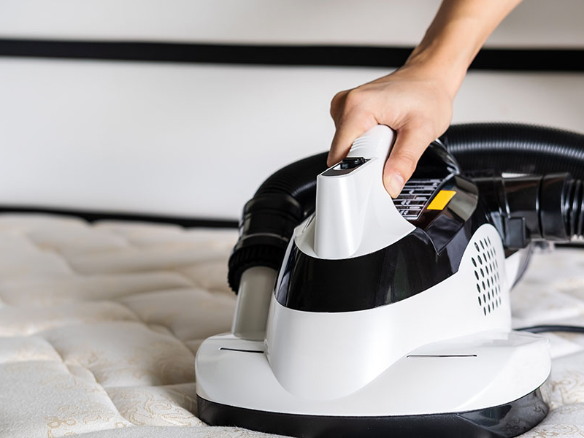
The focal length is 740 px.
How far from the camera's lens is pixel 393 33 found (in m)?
1.79

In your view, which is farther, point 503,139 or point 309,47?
point 309,47

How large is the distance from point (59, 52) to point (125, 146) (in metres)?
0.30

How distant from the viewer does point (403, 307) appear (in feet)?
2.01

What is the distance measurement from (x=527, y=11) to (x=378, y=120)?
1208mm

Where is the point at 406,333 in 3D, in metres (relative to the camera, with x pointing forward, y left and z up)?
(0.61, -0.09, -0.09)

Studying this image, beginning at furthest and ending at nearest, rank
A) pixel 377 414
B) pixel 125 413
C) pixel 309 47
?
1. pixel 309 47
2. pixel 125 413
3. pixel 377 414

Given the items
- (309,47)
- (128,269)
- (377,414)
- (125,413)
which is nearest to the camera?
(377,414)

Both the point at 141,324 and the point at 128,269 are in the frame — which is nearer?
the point at 141,324

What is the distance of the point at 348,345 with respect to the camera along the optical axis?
59 cm

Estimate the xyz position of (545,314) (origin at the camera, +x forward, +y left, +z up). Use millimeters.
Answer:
(1092, -370, -140)

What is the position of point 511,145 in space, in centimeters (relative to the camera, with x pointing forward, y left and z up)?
(110, -32, 11)

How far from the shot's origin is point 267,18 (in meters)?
1.85

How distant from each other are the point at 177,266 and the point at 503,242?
65 cm

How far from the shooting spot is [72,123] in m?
1.97

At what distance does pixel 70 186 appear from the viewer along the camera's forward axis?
2.02m

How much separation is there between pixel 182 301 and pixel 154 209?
0.94m

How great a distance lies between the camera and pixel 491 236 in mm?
762

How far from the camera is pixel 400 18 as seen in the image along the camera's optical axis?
5.85ft

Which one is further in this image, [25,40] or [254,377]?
[25,40]

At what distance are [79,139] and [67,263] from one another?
0.72 m

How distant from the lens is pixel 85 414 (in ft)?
2.20

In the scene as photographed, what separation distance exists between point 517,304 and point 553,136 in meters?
0.26
